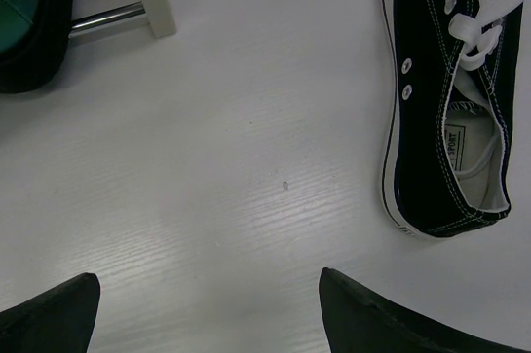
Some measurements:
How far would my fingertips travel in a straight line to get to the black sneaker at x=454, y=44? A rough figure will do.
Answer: Around 7 inches, I'd say.
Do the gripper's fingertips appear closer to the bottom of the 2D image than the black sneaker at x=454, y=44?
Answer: Yes.
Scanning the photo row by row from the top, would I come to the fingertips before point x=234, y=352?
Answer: Yes.
